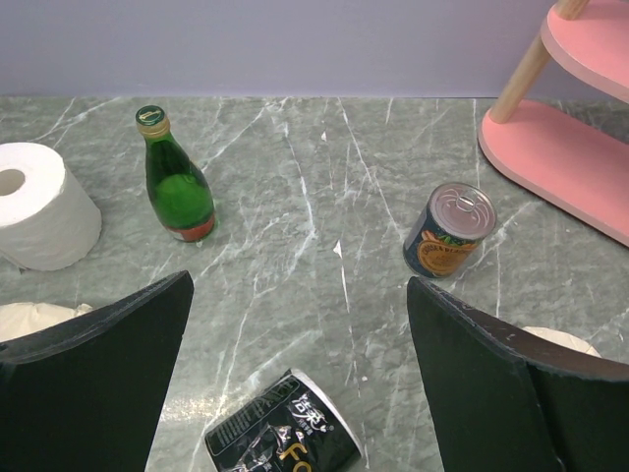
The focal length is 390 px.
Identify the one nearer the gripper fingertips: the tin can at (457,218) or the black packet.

the black packet

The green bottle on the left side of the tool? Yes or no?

yes

